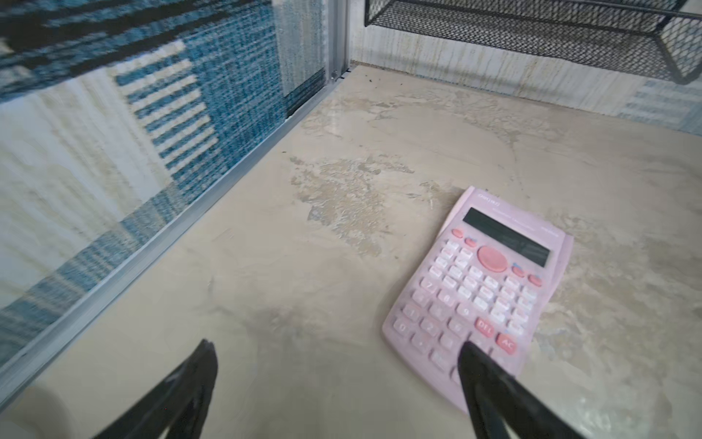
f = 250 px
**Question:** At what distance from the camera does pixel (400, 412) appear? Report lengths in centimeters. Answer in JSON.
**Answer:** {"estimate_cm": 13.6}

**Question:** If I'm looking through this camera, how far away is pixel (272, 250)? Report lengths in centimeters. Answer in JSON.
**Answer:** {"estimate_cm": 20.2}

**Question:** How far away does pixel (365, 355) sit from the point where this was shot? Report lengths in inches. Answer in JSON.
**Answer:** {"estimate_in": 6.0}

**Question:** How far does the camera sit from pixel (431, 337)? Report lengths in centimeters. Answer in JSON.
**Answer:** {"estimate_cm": 15.0}

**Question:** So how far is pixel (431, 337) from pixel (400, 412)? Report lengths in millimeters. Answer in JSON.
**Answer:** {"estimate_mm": 42}

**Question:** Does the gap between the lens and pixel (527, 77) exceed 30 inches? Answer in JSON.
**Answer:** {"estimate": false}

